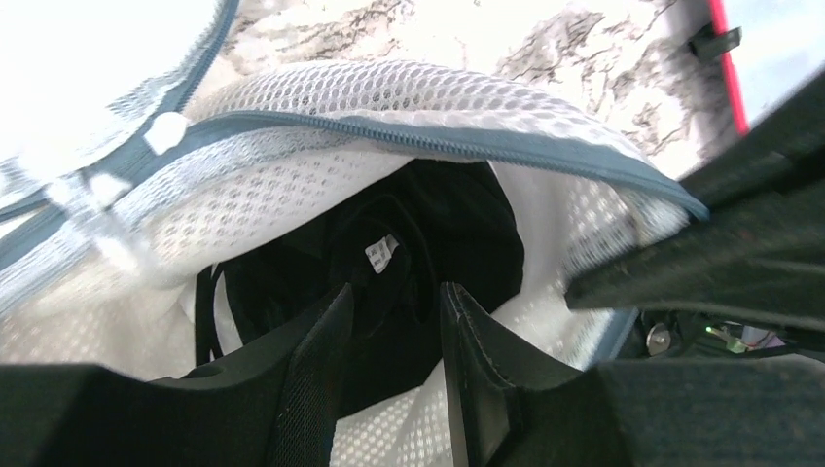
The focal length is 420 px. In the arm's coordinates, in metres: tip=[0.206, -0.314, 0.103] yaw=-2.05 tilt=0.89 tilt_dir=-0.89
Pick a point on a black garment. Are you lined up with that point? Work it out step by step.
Black garment: at (437, 209)
Where the gripper would land if lowered straight down: (358, 274)
Gap right in the image ≈ 0.027 m
Gap up in the image ≈ 0.028 m
Image right, in the arm's axes = (cos(yaw), sin(yaw)) = (cos(-2.05), sin(-2.05)) = (-0.461, -0.887)
Image up, in the arm's axes = (-sin(yaw), cos(yaw)) = (0.887, -0.461)
Move = gap right × image right + gap up × image up = 0.027 × (-0.461, -0.887) + 0.028 × (0.887, -0.461) = (0.012, -0.037) m
Target = tip + move = (0.206, -0.314) + (0.012, -0.037) = (0.218, -0.351) m
Distance to move = √(0.012² + (-0.037)²) = 0.039 m
Lined up (within 0.02 m)? 0.039 ≥ 0.02, so no
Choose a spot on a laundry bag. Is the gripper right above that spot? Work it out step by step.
Laundry bag: at (176, 240)
Where the gripper would land if lowered straight down: (358, 274)
Gap right in the image ≈ -0.066 m
Gap up in the image ≈ 0.021 m
Image right, in the arm's axes = (cos(yaw), sin(yaw)) = (cos(-2.05), sin(-2.05)) = (-0.461, -0.887)
Image up, in the arm's axes = (-sin(yaw), cos(yaw)) = (0.887, -0.461)
Move = gap right × image right + gap up × image up = -0.066 × (-0.461, -0.887) + 0.021 × (0.887, -0.461) = (0.049, 0.049) m
Target = tip + move = (0.206, -0.314) + (0.049, 0.049) = (0.255, -0.265) m
Distance to move = √(0.049² + 0.049²) = 0.069 m
Lined up (within 0.02 m)? 0.069 ≥ 0.02, so no
